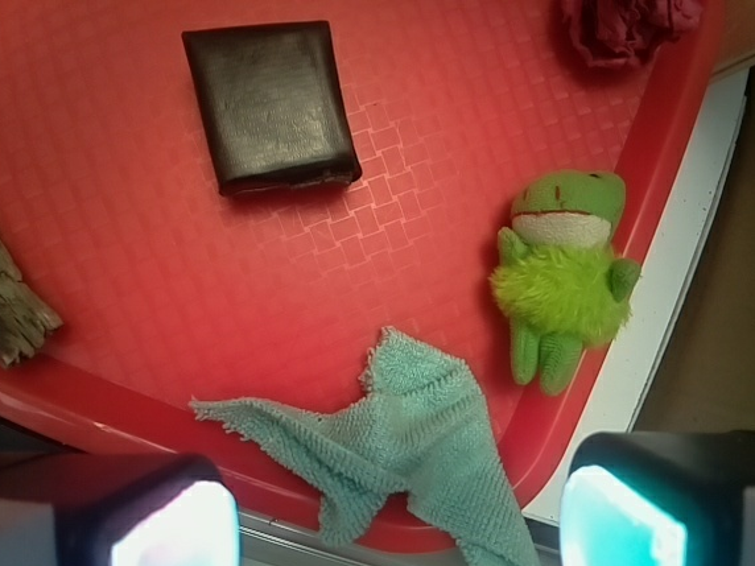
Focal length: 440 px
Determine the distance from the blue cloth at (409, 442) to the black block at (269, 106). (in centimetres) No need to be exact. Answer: 12 cm
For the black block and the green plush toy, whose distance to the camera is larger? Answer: The green plush toy
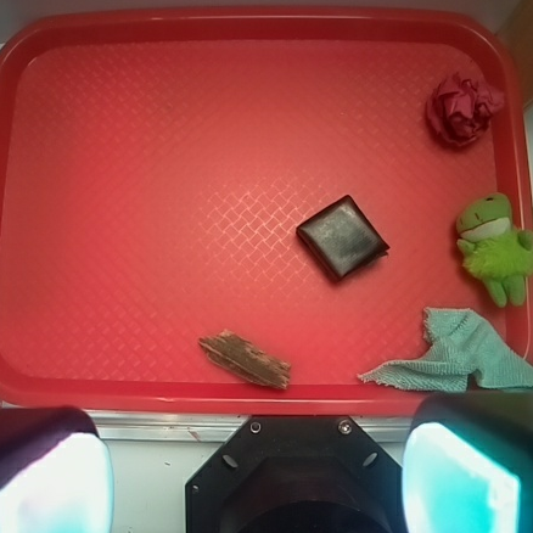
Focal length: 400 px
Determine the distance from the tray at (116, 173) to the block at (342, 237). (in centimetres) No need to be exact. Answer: 18 cm
